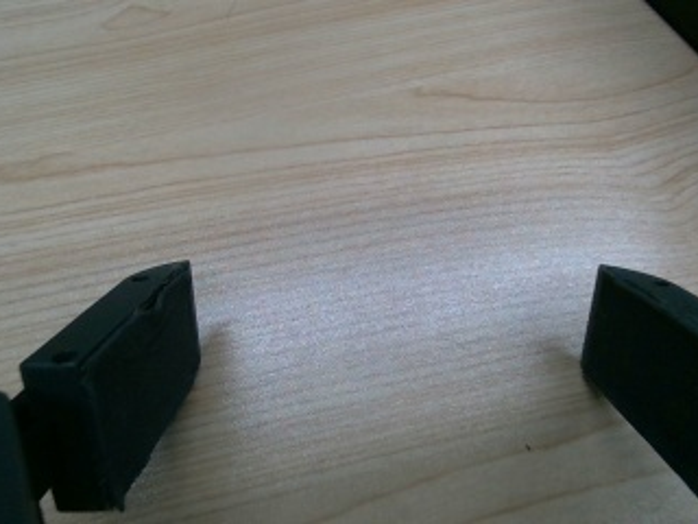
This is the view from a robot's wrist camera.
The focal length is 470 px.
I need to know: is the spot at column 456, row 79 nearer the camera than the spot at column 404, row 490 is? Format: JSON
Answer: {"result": false}
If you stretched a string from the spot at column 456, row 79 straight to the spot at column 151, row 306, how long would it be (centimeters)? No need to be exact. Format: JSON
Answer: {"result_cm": 11}
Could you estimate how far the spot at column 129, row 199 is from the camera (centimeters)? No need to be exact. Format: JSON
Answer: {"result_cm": 12}
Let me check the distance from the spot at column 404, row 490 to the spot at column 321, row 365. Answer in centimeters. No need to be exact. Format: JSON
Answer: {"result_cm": 3}
